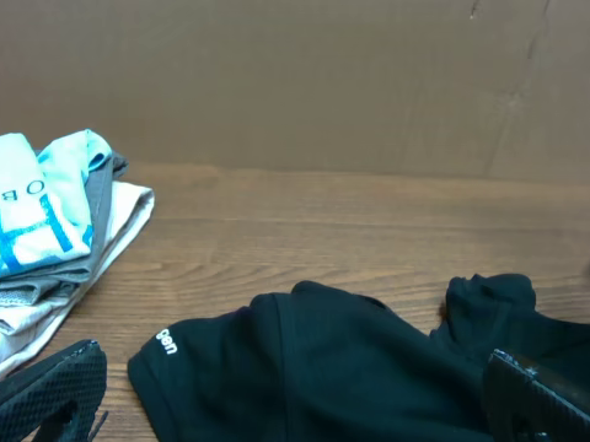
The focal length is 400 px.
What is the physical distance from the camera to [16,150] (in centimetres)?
35.2

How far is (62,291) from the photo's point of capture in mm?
303

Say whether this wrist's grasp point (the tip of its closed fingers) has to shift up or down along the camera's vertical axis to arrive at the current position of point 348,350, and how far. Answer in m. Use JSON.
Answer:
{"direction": "down", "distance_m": 0.038}

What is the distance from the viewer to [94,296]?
1.129 ft

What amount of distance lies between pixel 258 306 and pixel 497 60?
50.9cm

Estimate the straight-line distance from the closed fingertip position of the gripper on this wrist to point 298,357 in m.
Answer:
0.13

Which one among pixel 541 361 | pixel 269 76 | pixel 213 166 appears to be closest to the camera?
pixel 541 361

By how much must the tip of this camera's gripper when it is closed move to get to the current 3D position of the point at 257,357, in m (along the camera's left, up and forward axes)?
(0.021, -0.043, 0.129)

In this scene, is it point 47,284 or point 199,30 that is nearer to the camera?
point 47,284

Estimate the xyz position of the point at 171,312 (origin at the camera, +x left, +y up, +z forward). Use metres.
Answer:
(0.104, -0.077, 0.335)

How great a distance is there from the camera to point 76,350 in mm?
85

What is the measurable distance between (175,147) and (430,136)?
0.38 meters

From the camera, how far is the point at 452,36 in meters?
0.52

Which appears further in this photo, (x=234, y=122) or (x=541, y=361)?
(x=234, y=122)

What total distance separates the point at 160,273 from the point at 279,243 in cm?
12.7

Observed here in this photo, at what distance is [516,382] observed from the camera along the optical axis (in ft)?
0.27

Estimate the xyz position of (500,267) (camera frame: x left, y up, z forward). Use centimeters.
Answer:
(-22.4, -5.0, 43.1)

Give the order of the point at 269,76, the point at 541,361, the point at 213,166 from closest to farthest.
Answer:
the point at 541,361, the point at 269,76, the point at 213,166

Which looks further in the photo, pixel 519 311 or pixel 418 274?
pixel 418 274

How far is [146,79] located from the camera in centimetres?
53.2

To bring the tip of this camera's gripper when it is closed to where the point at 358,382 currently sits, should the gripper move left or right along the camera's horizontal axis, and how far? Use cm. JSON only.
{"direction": "right", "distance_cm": 3.4}

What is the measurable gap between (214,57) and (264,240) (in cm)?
25.9

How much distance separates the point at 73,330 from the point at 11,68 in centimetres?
40.2

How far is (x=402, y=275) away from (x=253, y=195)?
8.84 inches

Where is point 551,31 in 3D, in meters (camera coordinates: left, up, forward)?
(-0.343, 0.254, 0.527)

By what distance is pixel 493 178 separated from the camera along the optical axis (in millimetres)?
642

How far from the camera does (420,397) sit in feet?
0.70
